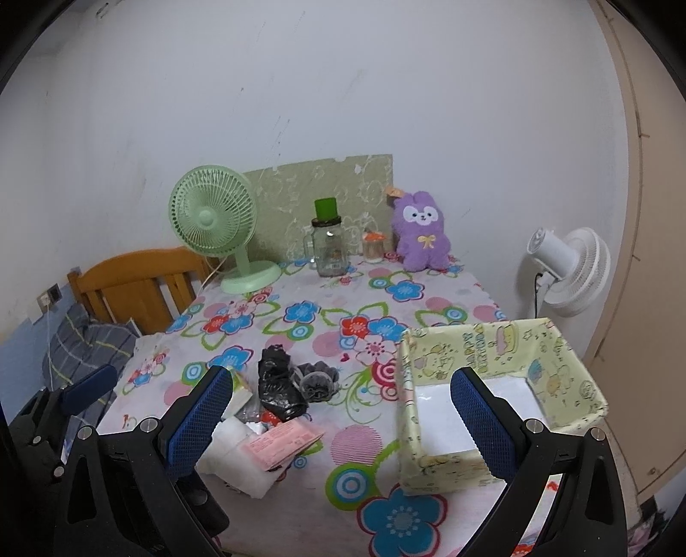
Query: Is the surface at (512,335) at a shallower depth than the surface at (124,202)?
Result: yes
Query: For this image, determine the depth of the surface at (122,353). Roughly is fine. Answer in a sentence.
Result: Along the camera's viewing axis, the surface at (122,353) is 71 cm out.
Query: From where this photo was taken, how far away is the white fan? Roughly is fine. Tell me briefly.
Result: The white fan is at a depth of 55 cm.
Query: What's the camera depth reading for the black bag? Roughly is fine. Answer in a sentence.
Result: The distance from the camera to the black bag comes out to 31 cm.
